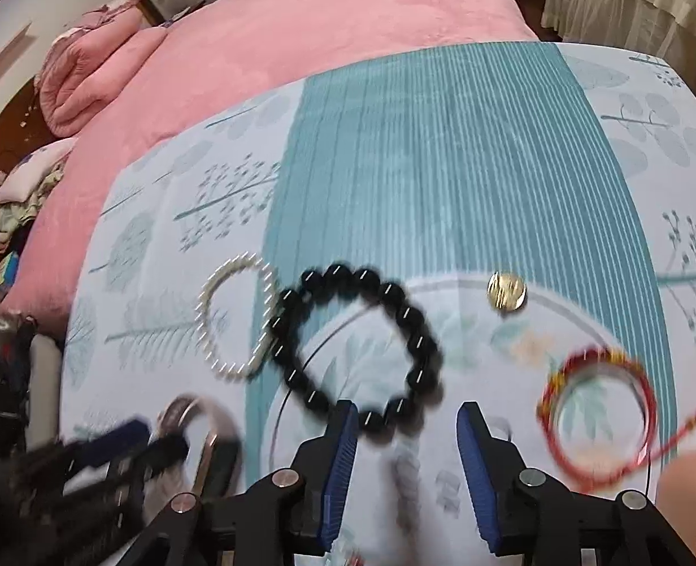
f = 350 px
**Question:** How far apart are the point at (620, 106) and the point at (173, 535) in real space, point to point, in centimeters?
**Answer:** I'd say 33.8 centimeters.

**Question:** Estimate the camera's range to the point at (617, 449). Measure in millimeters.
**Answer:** 110 millimeters, roughly.

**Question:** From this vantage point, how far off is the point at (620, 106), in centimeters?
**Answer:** About 18.1 centimeters.

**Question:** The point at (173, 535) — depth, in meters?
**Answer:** Roughly 0.052 meters.

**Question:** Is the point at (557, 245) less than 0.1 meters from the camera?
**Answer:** nope

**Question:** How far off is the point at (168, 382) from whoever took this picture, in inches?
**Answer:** Estimated at 8.8 inches.

